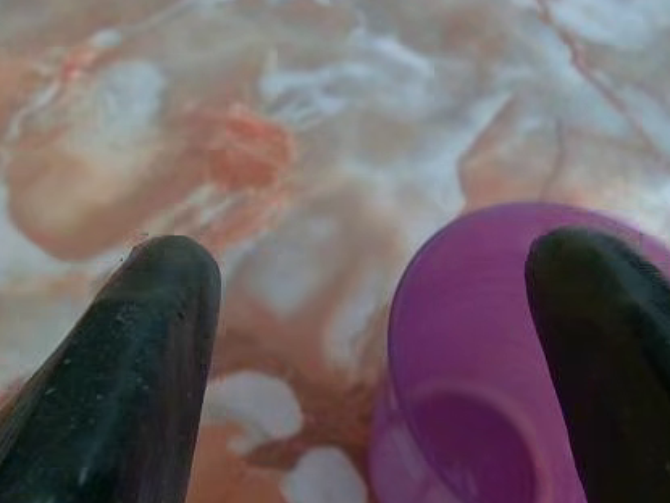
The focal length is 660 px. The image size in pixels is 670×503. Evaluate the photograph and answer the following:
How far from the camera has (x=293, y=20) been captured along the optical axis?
11.35 inches

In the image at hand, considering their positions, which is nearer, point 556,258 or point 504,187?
point 556,258

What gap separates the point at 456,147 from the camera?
25.7 cm

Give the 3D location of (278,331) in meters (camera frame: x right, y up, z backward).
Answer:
(-0.018, -0.025, -0.206)

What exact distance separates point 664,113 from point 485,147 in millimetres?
91

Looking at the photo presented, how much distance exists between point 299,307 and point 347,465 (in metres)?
0.05

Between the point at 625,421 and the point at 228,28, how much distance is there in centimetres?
25.0

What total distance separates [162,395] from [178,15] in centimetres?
24.7

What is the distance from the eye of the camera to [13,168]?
0.746 feet

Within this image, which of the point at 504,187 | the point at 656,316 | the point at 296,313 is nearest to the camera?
the point at 656,316

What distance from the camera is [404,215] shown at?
23.6 cm

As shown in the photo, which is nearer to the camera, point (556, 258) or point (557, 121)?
point (556, 258)

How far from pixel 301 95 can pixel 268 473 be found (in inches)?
5.86

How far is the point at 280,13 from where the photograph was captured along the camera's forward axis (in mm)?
289

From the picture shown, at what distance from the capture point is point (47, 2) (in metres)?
0.28

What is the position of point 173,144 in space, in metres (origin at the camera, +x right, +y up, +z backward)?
(-0.060, 0.040, -0.241)

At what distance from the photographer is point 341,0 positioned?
30.0 cm

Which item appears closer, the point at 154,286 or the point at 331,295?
the point at 154,286

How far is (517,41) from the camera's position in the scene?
300 mm

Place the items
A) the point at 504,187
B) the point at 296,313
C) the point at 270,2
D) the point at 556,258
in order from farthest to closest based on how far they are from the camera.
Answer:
the point at 270,2 > the point at 504,187 > the point at 296,313 > the point at 556,258

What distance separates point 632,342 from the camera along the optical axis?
74 mm

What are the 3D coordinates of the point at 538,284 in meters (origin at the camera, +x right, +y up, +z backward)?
(0.032, -0.005, -0.102)

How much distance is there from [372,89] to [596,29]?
5.01 inches
